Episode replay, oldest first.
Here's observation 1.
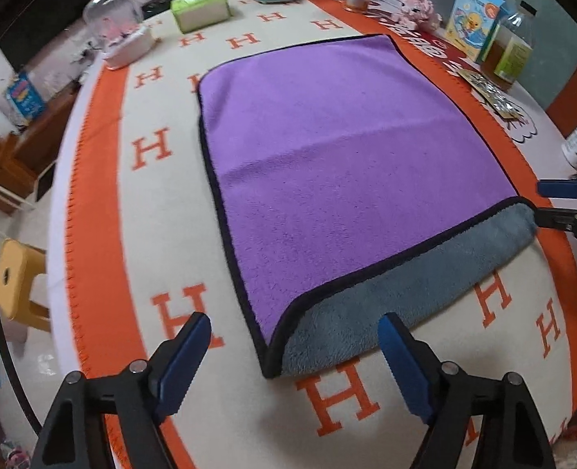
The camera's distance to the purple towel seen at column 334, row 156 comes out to 19.7 cm.
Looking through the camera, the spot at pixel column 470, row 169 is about 19.3 cm away.
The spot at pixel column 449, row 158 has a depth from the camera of 19.7 cm.
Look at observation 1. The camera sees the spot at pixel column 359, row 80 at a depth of 23.7 cm.
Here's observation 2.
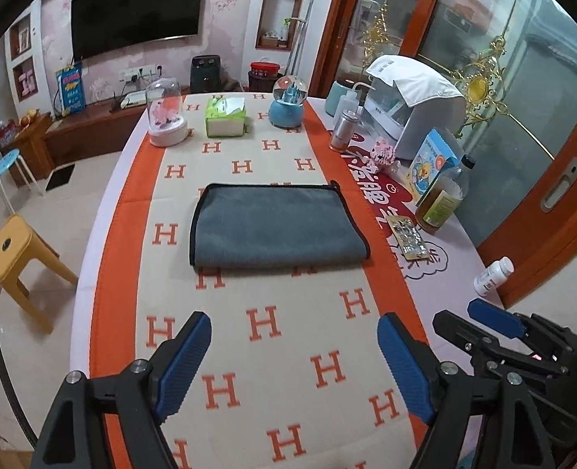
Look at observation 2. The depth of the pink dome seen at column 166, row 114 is 52.2 cm.
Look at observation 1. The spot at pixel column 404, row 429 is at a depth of 12.2 cm.
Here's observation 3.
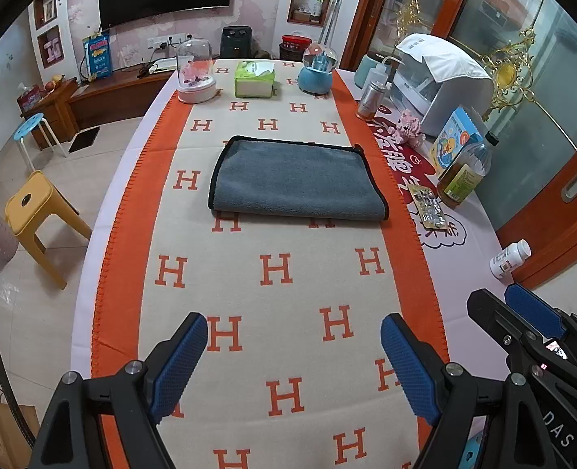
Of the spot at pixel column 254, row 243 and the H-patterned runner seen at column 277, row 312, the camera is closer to the H-patterned runner seen at column 277, row 312.
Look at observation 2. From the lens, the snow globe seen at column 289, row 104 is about 63.5 cm away.
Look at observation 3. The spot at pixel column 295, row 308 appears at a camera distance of 32.6 cm.
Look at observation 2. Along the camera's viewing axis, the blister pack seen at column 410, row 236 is 49.1 cm out.
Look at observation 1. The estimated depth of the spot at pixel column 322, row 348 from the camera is 13.4 cm.
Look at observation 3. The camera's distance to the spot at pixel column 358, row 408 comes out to 26.1 cm.
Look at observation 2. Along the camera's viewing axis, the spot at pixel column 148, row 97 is 46.0 cm out.
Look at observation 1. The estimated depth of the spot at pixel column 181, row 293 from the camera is 16.5 cm.
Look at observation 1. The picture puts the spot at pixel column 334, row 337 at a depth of 13.7 cm.
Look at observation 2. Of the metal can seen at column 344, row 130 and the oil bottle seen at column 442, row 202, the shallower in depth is the oil bottle.
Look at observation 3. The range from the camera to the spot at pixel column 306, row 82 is 62.5 cm.
